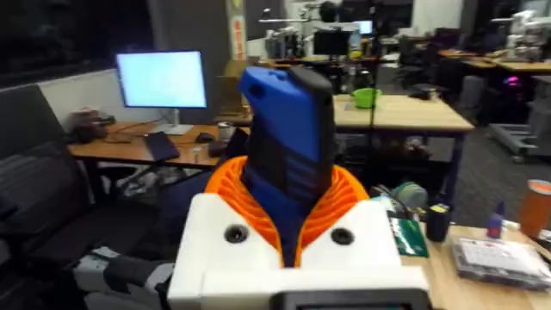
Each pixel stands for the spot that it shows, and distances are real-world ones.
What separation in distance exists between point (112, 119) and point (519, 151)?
396.0cm

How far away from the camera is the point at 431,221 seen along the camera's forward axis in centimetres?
85.6

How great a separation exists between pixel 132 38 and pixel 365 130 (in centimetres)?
236.3

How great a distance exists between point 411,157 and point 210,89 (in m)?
1.67

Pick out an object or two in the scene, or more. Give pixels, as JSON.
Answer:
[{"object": "blue screwdriver", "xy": [288, 112]}]

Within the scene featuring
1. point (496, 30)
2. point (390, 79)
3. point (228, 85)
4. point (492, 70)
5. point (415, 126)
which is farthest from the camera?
point (390, 79)

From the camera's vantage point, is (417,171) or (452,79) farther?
(452,79)

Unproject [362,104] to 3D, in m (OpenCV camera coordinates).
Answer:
(0.677, -0.374, 2.575)

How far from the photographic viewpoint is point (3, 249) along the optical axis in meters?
1.97

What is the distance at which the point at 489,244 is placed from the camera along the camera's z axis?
2.632 feet

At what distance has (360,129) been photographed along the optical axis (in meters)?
2.23

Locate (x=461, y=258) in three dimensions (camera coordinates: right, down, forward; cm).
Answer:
(44.8, 26.8, 77.4)

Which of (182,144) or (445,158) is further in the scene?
(445,158)

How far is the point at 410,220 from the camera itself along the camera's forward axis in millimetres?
1055

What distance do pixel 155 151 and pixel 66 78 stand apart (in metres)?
1.17

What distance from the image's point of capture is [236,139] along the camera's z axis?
1243mm

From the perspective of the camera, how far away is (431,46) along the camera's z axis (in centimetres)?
603.3

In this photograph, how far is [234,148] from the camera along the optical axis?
1257 mm
